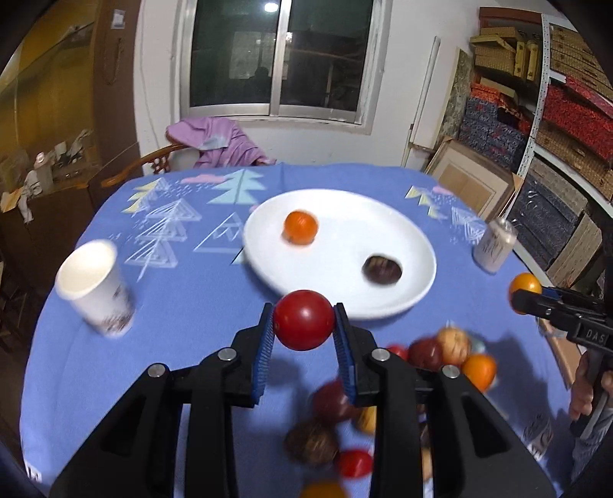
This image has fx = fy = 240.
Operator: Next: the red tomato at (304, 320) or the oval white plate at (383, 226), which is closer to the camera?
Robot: The red tomato.
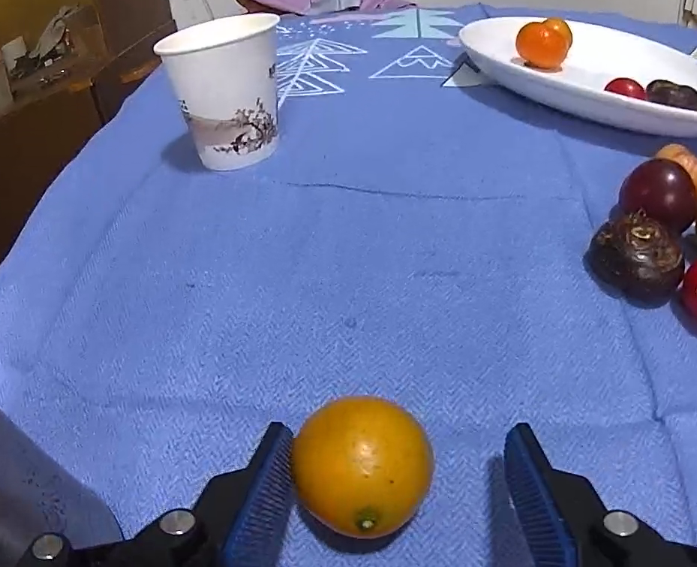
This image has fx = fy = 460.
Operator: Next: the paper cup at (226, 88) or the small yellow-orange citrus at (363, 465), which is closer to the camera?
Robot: The small yellow-orange citrus.
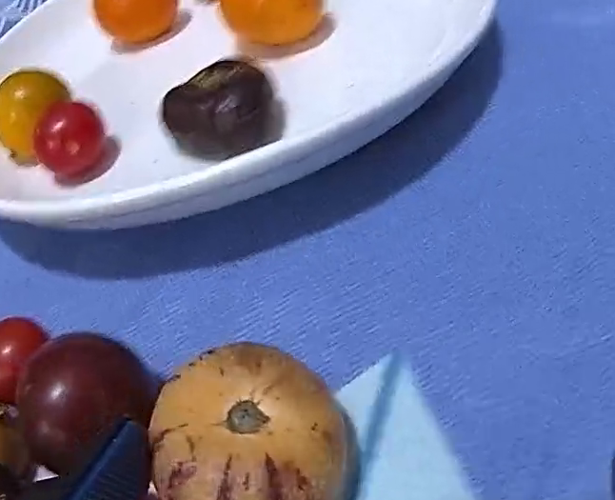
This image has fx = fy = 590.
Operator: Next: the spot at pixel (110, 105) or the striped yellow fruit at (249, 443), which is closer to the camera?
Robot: The striped yellow fruit at (249, 443).
